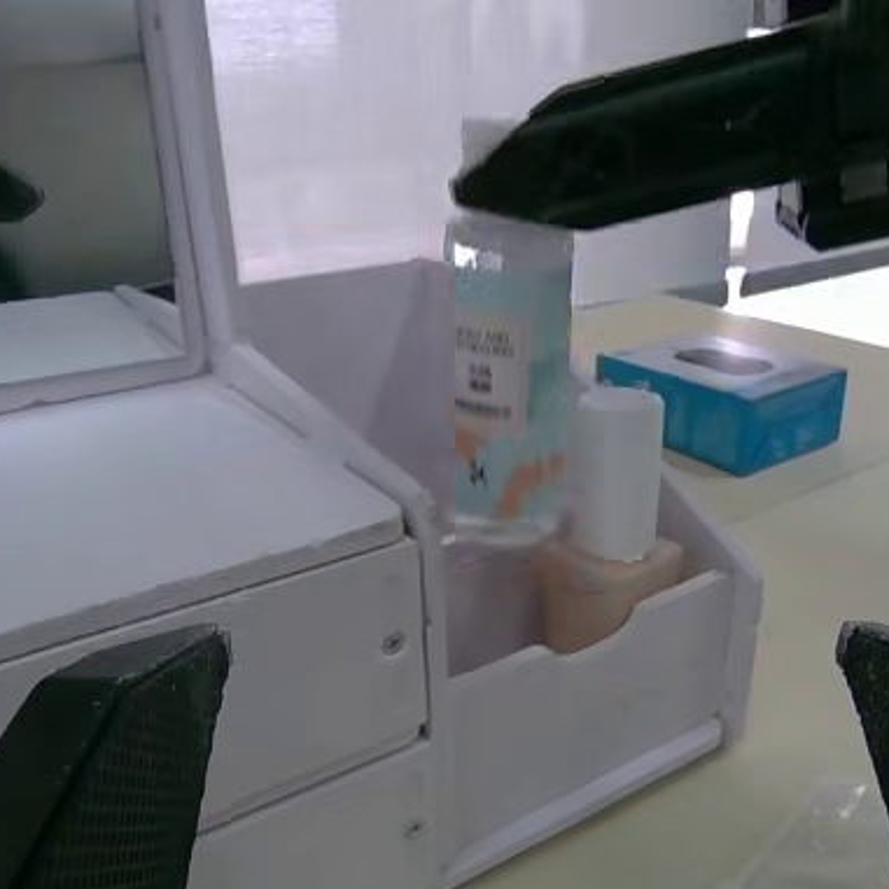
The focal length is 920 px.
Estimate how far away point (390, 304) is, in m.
0.361
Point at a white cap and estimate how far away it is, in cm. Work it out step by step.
Location: (619, 421)
Edge pixels: (609, 558), (620, 388)
Apparent size = sqrt((620 - 609)**2 + (558 - 388)**2) = 170 px
Physical size ~ 4.9 cm
Distance from the camera = focal length * physical size / apparent size = 920 * 4.9 / 170 = 26.5 cm
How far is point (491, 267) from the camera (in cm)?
21.8
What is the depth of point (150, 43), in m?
0.238
